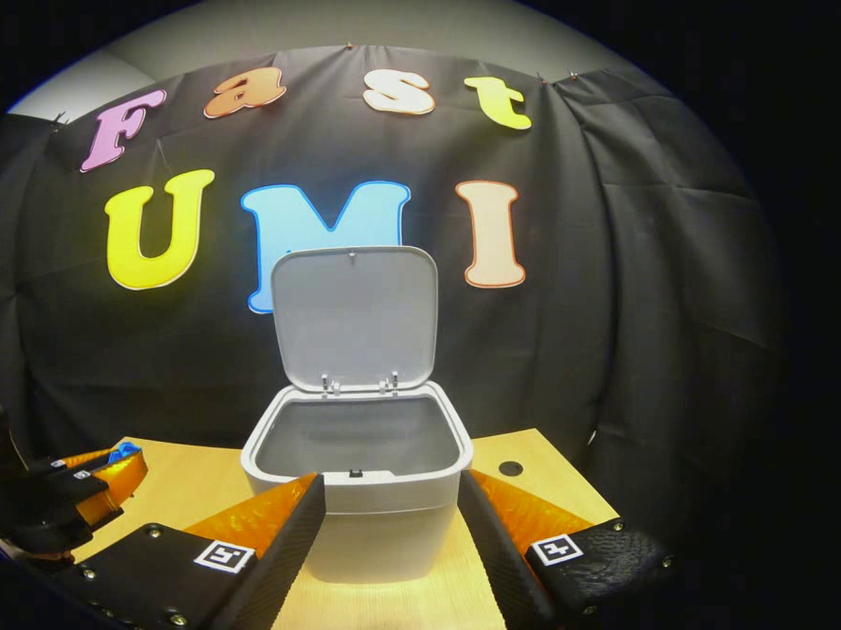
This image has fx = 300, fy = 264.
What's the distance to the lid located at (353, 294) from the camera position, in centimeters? It's roughly 34.9 centimeters from the lens.
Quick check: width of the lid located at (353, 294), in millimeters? Probably around 202 millimeters.
